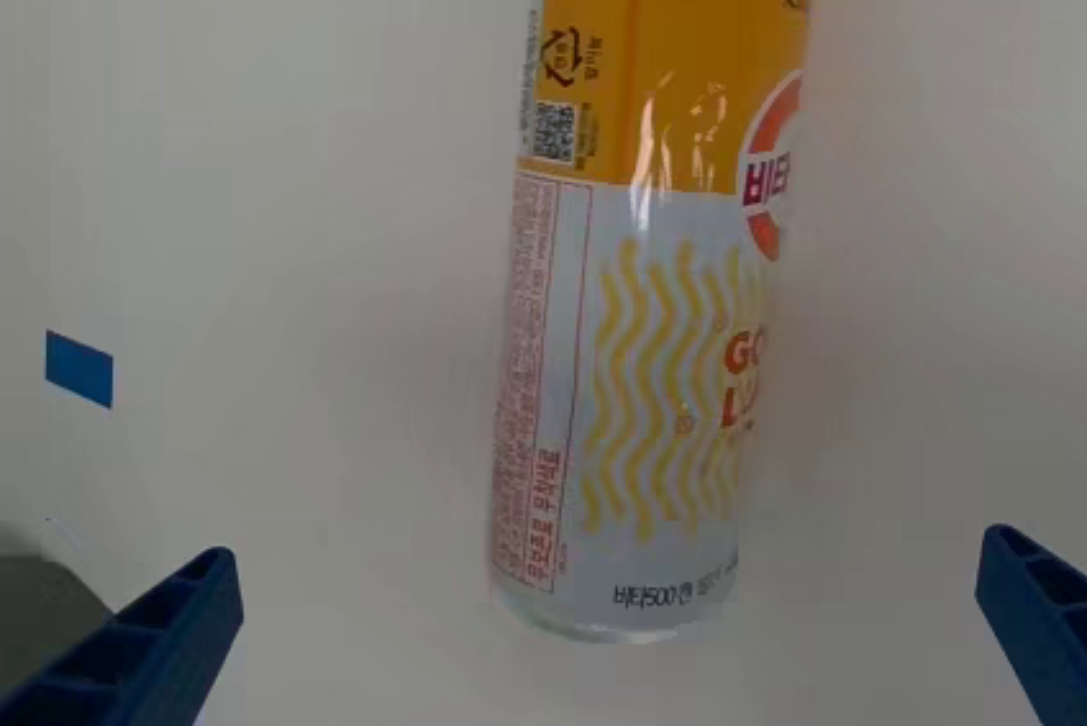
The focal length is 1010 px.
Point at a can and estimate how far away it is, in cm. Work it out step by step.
Pixel: (657, 278)
Edges: (511, 262), (767, 288)
Apparent size = sqrt((767 - 511)**2 + (288 - 262)**2) = 257 px
True size ~ 4.7 cm
Distance = focal length * true size / apparent size = 1010 * 4.7 / 257 = 18.5 cm
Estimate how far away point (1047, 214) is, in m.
0.18
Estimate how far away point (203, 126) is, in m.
0.30
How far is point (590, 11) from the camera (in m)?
0.17
